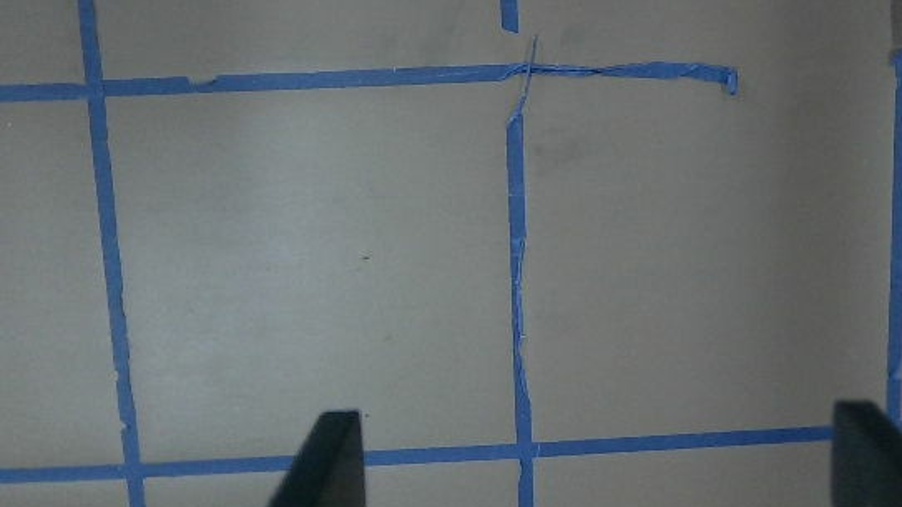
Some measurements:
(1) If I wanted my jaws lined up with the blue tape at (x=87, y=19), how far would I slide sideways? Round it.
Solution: 27 cm left
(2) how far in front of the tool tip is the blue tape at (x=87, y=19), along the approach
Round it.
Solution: 29 cm
